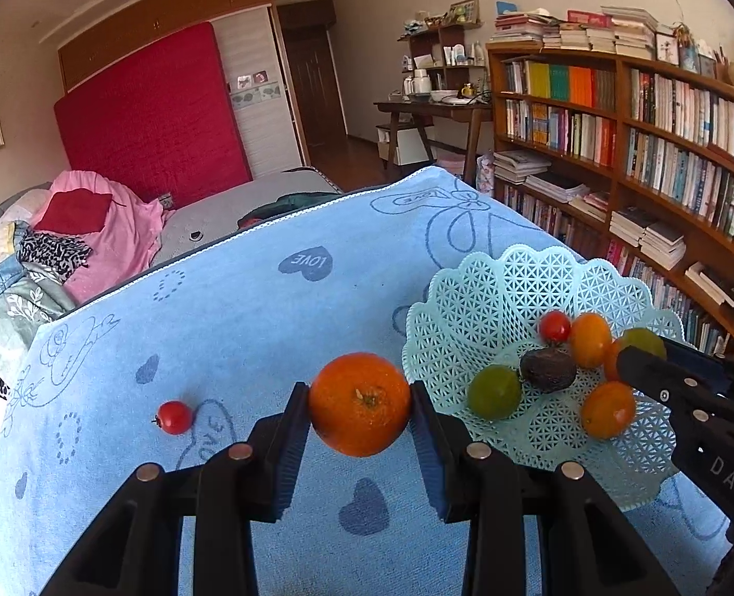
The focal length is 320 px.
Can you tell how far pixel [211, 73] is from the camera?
Approximately 208.8 centimetres.
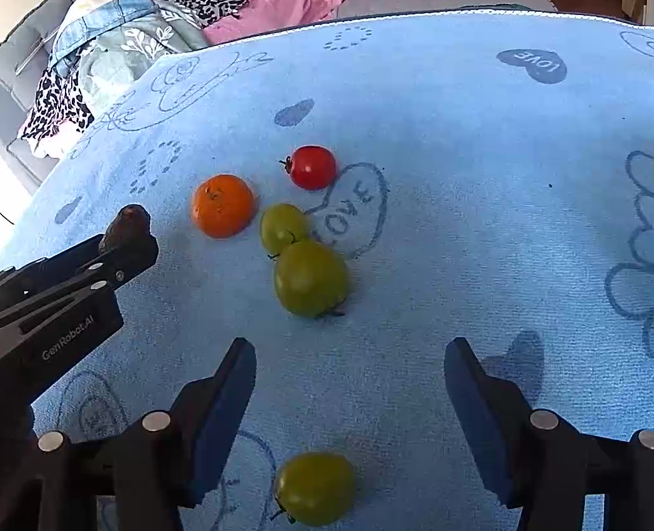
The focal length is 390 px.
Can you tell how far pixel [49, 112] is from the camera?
Approximately 112.1 centimetres.
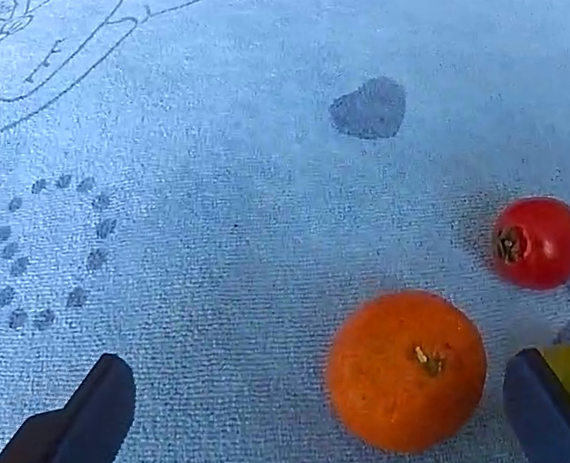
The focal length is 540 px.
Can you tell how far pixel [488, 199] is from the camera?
Approximately 17.7 centimetres.
